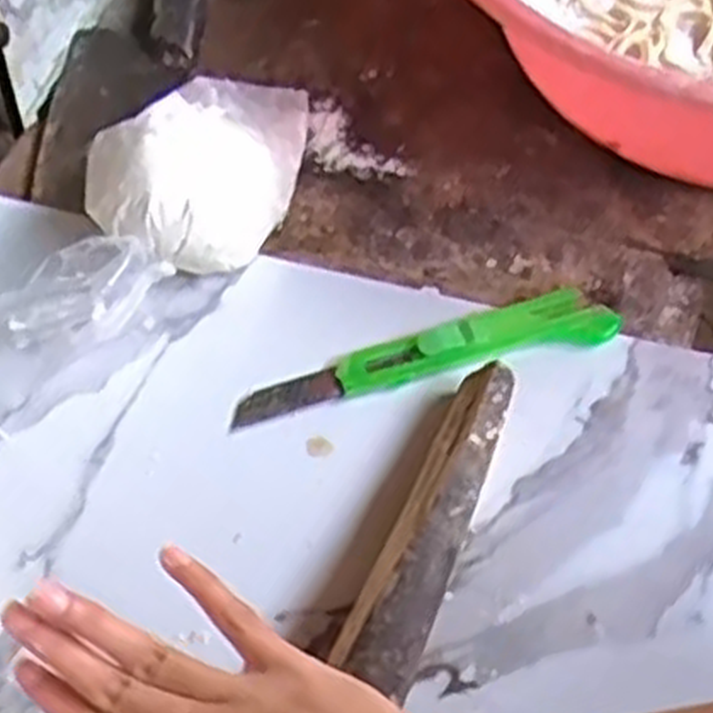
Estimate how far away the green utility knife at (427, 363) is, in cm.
50.8
